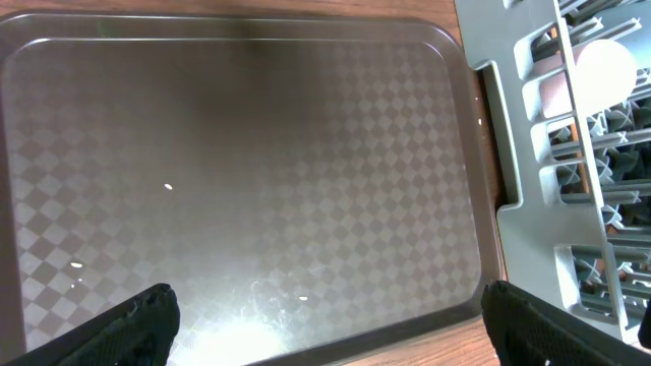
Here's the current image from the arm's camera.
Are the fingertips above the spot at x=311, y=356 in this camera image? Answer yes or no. Yes.
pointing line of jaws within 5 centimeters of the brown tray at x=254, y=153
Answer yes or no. no
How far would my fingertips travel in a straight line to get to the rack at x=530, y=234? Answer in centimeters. approx 29.6 centimeters
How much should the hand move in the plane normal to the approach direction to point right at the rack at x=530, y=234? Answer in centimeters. To center the rack at x=530, y=234 on the tool axis, the gripper moves 19.6 centimeters to the right and 11.2 centimeters down.
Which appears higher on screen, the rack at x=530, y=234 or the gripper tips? The rack at x=530, y=234 is higher in the image.
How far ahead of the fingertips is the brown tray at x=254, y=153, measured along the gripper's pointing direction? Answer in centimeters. Around 19.2 centimeters to go.
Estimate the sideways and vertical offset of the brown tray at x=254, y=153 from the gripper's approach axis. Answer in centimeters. You'd move 6.2 centimeters to the left and 2.8 centimeters down.
